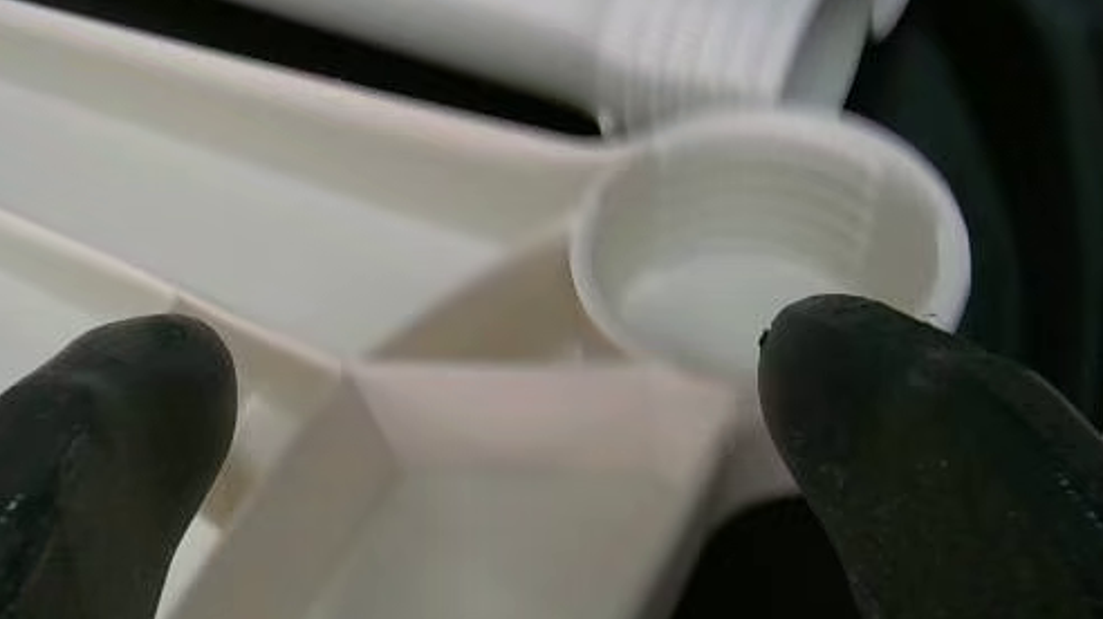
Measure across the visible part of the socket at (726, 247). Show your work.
True span ≈ 6.0 cm
Endpoints: (577, 285), (949, 191)
Span in pixels = √((949 − 577)² + (285 − 191)²) = 384 px
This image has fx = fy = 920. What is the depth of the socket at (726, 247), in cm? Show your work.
Distance from the camera = focal length × true span ÷ span in pixels = 920 × 6.0 ÷ 384 = 14.4 cm
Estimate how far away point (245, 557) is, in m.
0.139
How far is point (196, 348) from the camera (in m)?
0.097
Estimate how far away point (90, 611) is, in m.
0.068
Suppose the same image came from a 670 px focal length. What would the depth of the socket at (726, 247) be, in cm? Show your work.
Distance from the camera = focal length × true span ÷ span in pixels = 670 × 6.0 ÷ 384 = 10.5 cm
